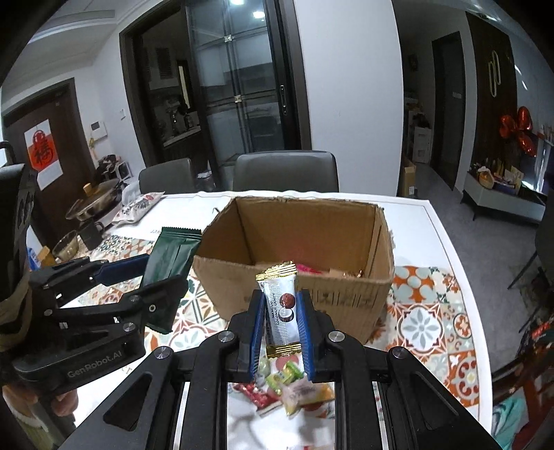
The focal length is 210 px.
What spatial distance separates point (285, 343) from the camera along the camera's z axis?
0.339 ft

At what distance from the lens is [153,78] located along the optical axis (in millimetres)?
1601

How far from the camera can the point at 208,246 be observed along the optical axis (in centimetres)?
28.3

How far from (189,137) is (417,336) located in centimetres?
269.8

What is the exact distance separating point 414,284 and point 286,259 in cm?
25.0

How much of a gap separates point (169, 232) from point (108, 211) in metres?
0.79

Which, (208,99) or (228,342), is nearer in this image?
(228,342)

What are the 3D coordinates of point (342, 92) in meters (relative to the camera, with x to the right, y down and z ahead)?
(0.368, -0.855, 1.000)

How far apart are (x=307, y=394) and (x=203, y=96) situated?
1775mm

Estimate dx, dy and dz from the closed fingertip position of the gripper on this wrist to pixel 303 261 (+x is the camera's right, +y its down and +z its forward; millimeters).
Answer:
(41, 5, 255)

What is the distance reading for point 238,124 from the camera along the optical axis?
140.3 cm

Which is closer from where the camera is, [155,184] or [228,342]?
[228,342]

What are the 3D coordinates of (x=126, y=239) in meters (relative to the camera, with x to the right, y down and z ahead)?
(-0.523, 0.002, 0.593)

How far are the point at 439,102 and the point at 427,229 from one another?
10.218 feet

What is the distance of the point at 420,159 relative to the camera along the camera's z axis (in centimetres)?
270.8

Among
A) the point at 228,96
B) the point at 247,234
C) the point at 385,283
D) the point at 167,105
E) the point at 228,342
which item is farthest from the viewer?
the point at 167,105

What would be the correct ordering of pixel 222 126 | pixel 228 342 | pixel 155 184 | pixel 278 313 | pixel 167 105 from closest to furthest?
pixel 228 342 → pixel 278 313 → pixel 155 184 → pixel 222 126 → pixel 167 105

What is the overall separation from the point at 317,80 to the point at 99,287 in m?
1.40

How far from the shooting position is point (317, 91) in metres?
1.04

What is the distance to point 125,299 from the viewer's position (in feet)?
0.31

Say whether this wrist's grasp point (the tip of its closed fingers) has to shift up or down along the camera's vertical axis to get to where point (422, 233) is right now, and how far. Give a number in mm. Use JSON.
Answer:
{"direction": "up", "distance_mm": 48}

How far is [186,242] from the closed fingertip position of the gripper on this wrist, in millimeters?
91

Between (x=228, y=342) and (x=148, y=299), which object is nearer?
(x=228, y=342)

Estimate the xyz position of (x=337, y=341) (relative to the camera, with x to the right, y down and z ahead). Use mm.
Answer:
(22, 39, 73)

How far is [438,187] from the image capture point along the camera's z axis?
6.793 feet

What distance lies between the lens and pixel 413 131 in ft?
8.33

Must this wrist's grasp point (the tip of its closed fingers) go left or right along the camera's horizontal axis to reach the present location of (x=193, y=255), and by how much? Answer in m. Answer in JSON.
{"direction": "left", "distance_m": 0.069}
